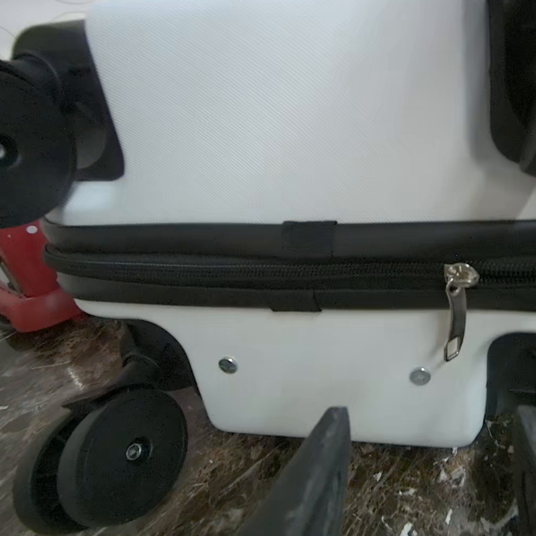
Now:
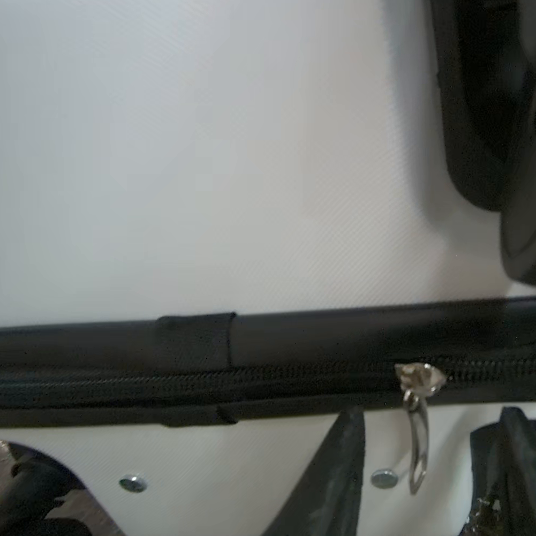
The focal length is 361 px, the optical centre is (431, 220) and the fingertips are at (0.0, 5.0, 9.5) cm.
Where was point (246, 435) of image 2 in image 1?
[324, 325]
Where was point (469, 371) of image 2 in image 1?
[495, 273]
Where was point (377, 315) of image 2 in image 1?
[431, 227]
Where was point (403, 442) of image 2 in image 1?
[439, 337]
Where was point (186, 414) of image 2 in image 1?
[289, 297]
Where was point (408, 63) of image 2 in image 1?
[473, 60]
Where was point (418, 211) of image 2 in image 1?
[468, 155]
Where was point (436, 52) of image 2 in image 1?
[490, 55]
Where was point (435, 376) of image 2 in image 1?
[472, 273]
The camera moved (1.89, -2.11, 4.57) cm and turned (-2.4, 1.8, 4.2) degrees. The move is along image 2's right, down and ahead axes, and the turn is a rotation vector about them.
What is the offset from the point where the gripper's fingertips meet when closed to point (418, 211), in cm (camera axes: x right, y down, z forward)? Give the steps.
Same point in image 1: (468, 155)
Lens distortion: small, but non-square pixels can throw off triangulation
Estimated depth ≈ 9.0 cm
Right of the camera = (x - centre x) × depth / focal length = (418 - 431) × 9.0 / 361 = -0.3 cm
Down from the camera = (y - centre y) × depth / focal length = (211 - 220) × 9.0 / 361 = -0.2 cm
From the fingertips = (right, down, depth) - fingertips = (-0.3, -0.2, 9.0) - (0.0, 5.0, 9.5) = (-0.3, -5.2, -0.5) cm
Would the fingertips close on that exact spot? no
